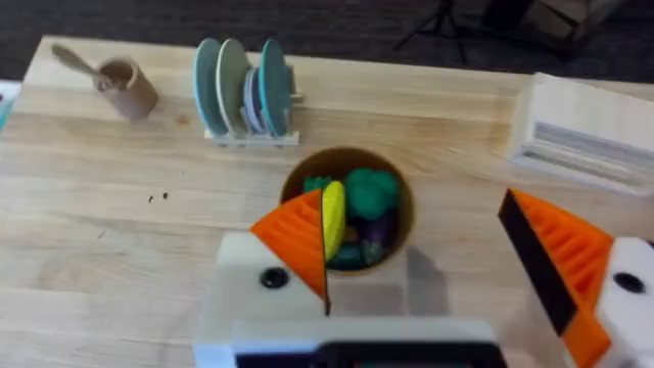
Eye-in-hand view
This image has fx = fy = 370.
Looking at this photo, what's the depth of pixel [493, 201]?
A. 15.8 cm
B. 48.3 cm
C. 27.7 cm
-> B
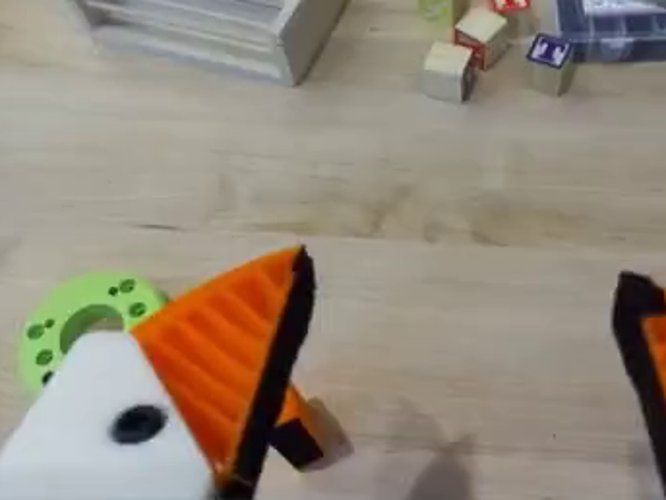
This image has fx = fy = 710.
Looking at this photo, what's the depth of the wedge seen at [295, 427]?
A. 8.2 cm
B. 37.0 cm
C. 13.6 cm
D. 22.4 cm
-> B
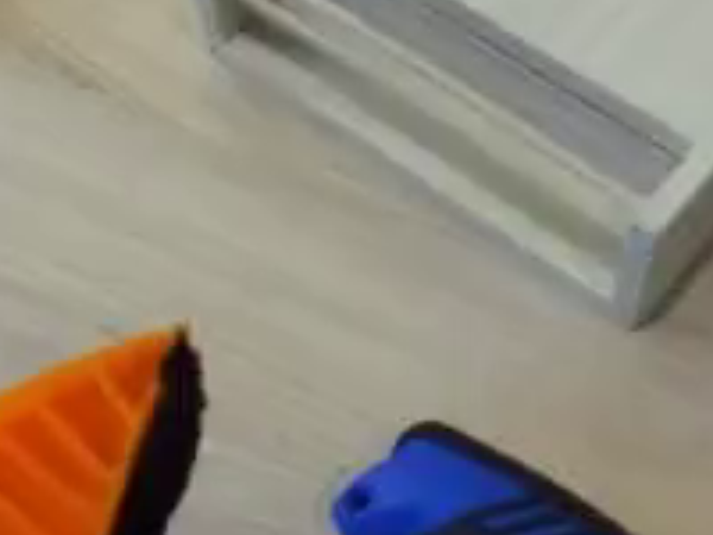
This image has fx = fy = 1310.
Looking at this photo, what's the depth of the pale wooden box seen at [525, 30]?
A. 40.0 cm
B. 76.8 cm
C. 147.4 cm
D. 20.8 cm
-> A
